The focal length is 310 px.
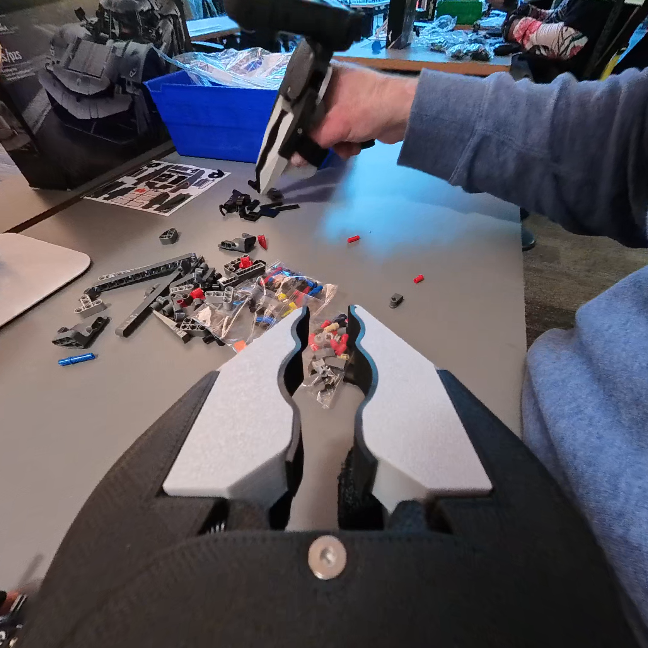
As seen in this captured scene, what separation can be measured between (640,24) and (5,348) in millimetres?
2410

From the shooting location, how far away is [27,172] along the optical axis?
47.5 centimetres

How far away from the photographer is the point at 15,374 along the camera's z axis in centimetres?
24.8

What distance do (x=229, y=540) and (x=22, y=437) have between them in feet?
0.825

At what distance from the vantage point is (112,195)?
0.469 meters

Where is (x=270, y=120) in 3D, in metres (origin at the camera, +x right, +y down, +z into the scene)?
(-0.064, -0.248, 0.399)

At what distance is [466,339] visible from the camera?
260mm

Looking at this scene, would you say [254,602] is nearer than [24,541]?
Yes

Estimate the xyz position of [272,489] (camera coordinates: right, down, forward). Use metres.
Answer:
(-0.011, 0.038, 0.068)

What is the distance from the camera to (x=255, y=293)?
291 mm

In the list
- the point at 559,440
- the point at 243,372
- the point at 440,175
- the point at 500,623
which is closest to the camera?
the point at 500,623

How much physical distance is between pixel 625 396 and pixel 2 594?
0.313 m

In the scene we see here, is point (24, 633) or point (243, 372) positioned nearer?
point (24, 633)

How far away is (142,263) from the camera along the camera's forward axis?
34.9 centimetres

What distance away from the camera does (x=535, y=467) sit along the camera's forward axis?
64 mm

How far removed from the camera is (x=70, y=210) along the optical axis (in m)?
0.441

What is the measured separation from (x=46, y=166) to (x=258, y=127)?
30.4cm

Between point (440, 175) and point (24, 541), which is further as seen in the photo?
point (440, 175)

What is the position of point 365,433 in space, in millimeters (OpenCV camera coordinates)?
(10, 26, 73)

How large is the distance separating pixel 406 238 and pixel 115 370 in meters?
0.321

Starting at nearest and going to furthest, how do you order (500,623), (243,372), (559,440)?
(500,623)
(243,372)
(559,440)

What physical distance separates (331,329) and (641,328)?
187mm

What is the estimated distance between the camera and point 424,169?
14.39 inches
